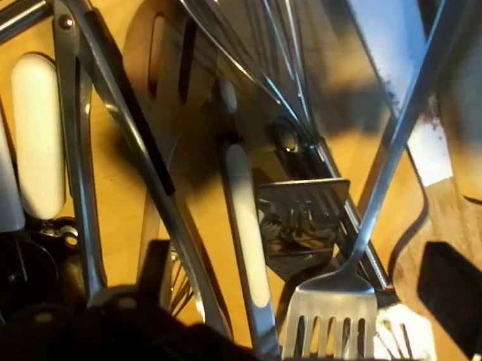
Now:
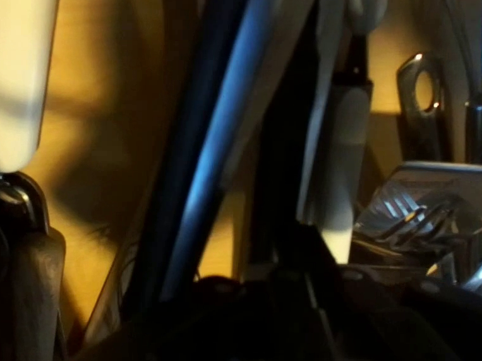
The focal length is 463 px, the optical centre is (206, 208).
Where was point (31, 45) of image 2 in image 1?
[52, 146]
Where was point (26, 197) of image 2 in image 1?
[61, 233]
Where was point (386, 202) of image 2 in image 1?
[271, 209]
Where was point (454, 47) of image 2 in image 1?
[295, 111]
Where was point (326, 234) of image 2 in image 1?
[242, 233]
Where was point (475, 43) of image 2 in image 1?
[302, 109]
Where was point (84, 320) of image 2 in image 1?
hidden
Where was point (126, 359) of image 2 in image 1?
on the gripper
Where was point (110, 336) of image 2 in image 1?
on the gripper
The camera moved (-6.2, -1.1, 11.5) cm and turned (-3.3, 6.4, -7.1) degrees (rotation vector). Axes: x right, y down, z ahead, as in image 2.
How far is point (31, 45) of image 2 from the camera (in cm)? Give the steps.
In image 1: (52, 146)
Lens distortion: small
Without the rotation = (52, 146) rotated by (3.3, -6.4, 7.1) degrees = (1, 92)
Parallax in y = 92 - 45 = 47 px
Pixels from centre = 92 - 208 = -116 px
Depth = (focal length · move down - pixels from centre · move ahead) / parallax = (463 · (-1.1) - (-116) · 11.5) / 47 = (-509.3 - (-1334)) / 47 = 824.7 / 47 = 17.5 cm
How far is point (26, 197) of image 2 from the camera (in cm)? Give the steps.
In image 1: (61, 233)
Lens distortion: small
Without the rotation = (61, 233) rotated by (3.3, -6.4, 7.1) degrees = (2, 185)
Parallax in x = 2 - 26 = -24 px
Pixels from centre = 2 - 206 = -204 px
Depth = (focal length · move right - pixels from centre · move ahead) / parallax = (463 · (-6.2) - (-204) · 11.5) / (-24) = (-2870.6 - (-2346)) / (-24) = -524.6 / (-24) = 21.9 cm
